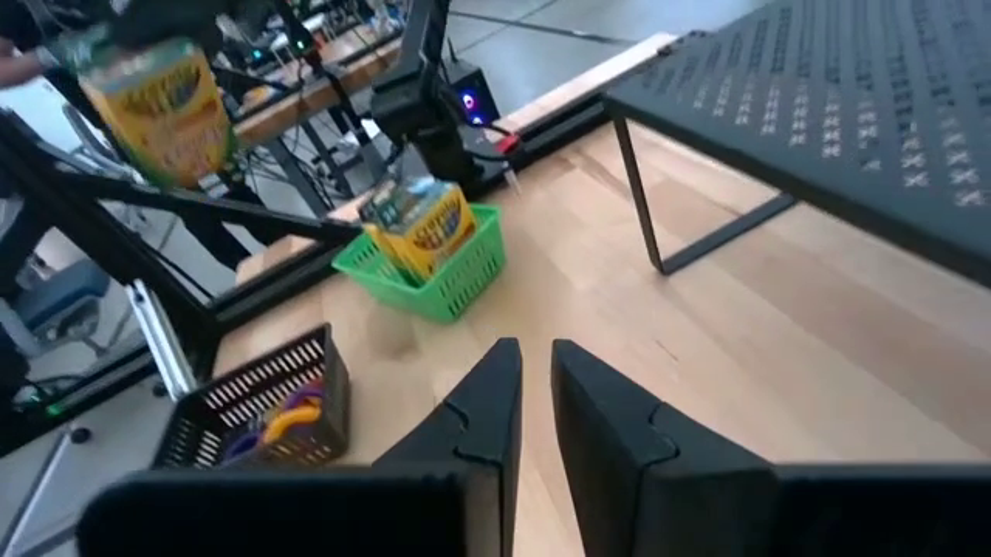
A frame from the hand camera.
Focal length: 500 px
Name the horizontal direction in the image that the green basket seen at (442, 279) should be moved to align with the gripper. right
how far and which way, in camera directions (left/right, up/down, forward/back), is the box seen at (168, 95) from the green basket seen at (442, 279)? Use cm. left by 18.3, up by 12.8, back by 7.3
